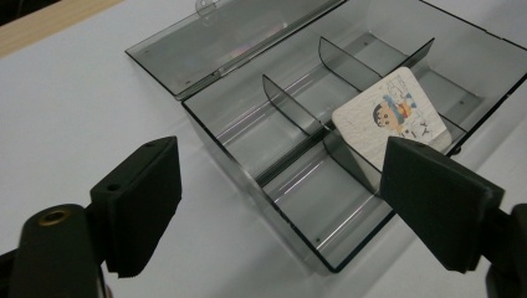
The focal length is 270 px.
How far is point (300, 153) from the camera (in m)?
0.18
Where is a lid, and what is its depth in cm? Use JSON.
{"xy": [205, 46], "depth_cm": 24.6}
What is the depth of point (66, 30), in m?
0.27
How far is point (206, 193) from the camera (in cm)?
17.7
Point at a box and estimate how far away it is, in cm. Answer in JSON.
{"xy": [264, 124], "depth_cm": 20.1}
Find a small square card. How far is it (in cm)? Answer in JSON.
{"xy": [390, 111], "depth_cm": 16.3}
